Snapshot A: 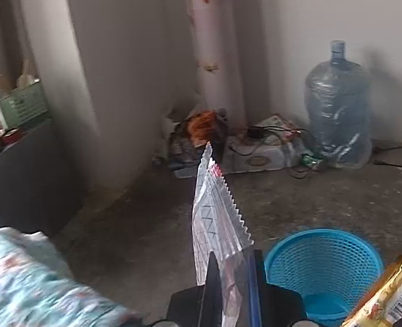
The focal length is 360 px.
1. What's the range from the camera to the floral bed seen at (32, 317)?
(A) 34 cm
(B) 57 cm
(A)
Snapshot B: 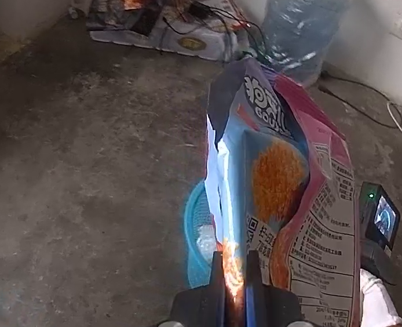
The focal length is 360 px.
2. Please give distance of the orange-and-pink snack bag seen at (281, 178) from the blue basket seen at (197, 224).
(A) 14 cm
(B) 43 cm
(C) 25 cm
(B)
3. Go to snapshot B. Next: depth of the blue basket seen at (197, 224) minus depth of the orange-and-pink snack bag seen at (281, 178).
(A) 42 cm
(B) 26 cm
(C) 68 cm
(A)
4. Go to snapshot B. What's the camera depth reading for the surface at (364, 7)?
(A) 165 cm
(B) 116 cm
(B)
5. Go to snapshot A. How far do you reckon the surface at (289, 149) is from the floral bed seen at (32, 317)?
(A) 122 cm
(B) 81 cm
(A)
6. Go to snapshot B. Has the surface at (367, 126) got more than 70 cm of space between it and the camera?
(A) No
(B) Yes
(B)
